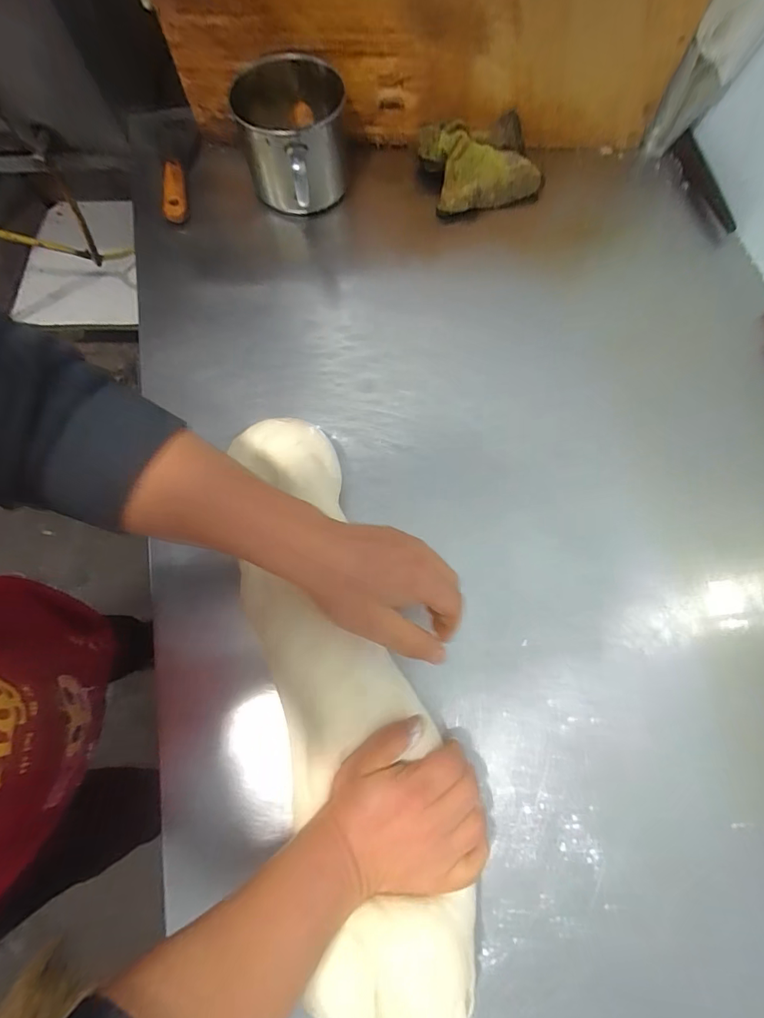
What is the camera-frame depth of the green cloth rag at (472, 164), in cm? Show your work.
Edges: (421, 168), (525, 150)
Physical size across the line of sight: about 14.3 cm
Apparent size = sqrt((525 - 421)^2 + (168 - 150)^2) = 106 px
Focal length: about 440 px
Distance from the camera = focal length * physical size / apparent size = 440 * 14.3 / 106 = 59.4 cm
